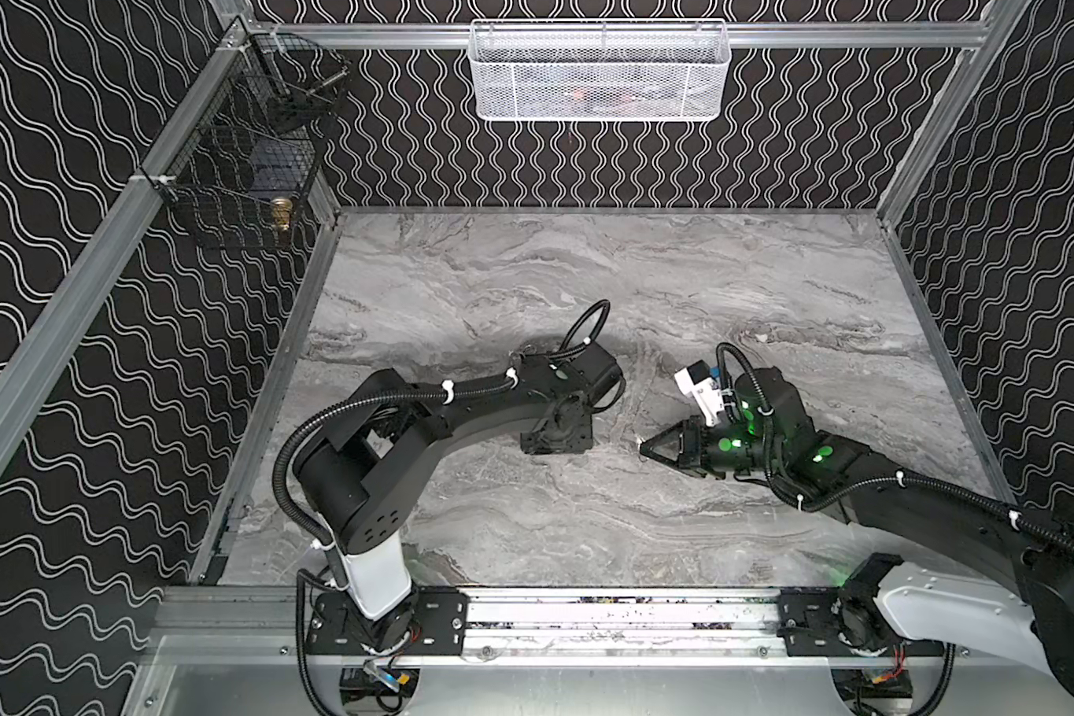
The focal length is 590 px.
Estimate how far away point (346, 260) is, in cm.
114.6
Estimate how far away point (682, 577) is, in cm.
79.8
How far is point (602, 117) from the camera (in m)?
0.928
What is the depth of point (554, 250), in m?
1.155
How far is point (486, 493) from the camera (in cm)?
86.7
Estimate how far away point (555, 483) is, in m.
0.874
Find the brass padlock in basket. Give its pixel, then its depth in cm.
(281, 205), 82.2 cm
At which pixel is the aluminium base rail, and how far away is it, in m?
(570, 622), 0.771 m
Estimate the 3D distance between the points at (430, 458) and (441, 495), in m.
0.439
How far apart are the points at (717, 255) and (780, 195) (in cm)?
21.2
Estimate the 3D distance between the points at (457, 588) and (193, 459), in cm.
41.8
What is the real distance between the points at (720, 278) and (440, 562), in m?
0.676
